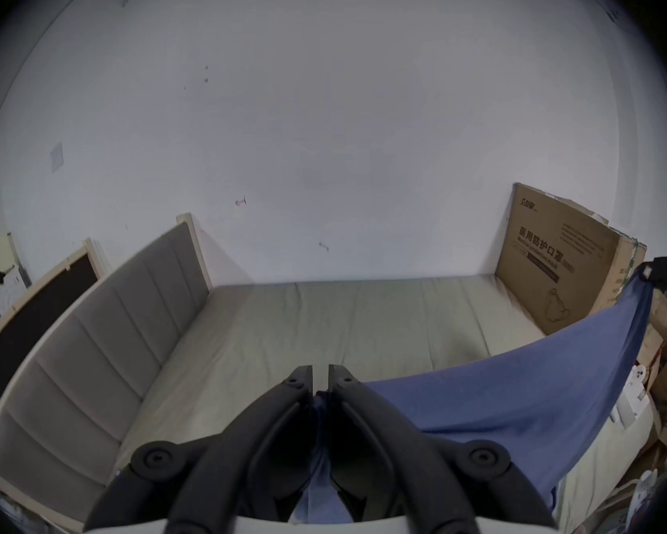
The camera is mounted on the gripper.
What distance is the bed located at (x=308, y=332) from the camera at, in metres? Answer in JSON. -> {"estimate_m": 0.737}
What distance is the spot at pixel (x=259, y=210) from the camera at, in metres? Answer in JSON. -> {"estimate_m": 0.871}
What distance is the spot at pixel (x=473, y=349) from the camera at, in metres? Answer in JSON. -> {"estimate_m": 0.624}
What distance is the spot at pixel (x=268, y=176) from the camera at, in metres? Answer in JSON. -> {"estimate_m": 0.808}
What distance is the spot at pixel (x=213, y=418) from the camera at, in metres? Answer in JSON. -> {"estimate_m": 0.445}
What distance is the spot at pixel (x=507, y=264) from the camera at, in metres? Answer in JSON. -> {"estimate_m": 0.935}
